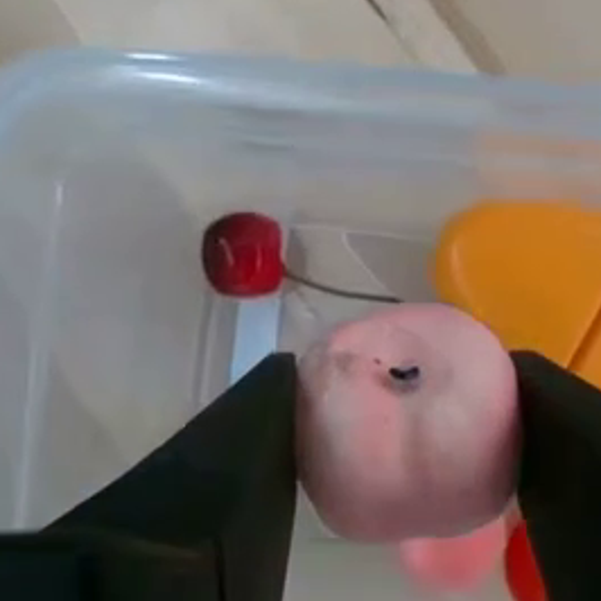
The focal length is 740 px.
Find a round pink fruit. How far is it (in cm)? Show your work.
Pixel: (410, 443)
Edge pixels: (407, 306), (407, 538)
Span in the image = 538 - 306 = 232 px
Actual span ≈ 2.9 cm
Distance = focal length · actual span / span in the image = 740 · 2.9 / 232 = 9.2 cm
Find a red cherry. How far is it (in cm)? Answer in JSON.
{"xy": [245, 256], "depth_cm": 19.3}
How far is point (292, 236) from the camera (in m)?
0.20
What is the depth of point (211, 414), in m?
0.08
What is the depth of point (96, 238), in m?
0.22
